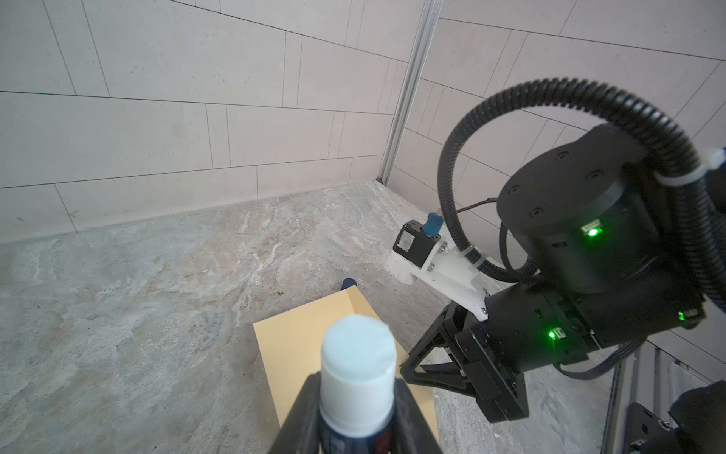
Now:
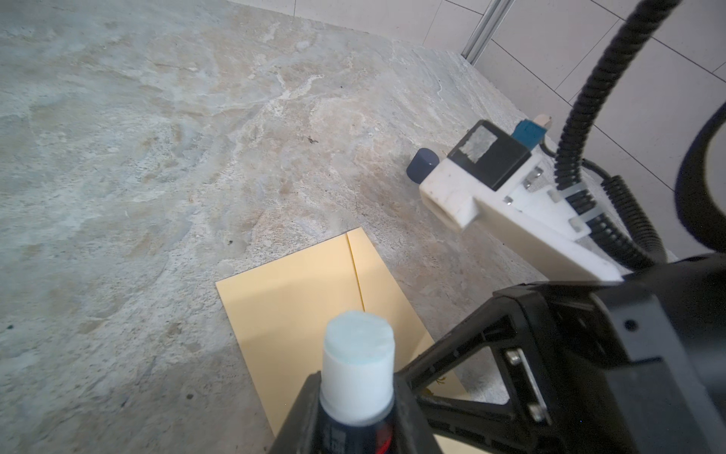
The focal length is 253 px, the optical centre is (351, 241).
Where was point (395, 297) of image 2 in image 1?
hidden
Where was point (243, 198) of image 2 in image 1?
[246, 346]
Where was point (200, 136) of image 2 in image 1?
[217, 315]
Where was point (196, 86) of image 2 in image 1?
[209, 282]
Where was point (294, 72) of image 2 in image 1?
[263, 247]
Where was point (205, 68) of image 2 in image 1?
[212, 267]
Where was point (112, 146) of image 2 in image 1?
[175, 338]
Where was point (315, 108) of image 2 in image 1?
[279, 269]
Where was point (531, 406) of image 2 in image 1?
moved
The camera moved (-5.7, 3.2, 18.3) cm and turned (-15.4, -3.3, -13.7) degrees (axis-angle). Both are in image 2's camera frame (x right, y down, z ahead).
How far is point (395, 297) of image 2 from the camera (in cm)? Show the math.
In image 1: hidden, so can't triangulate
Depth by eye ≈ 18.3 cm
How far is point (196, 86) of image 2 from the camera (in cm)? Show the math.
In image 1: (209, 282)
Lens distortion: small, but non-square pixels can throw off triangulation
Depth by eye ≈ 23.4 cm
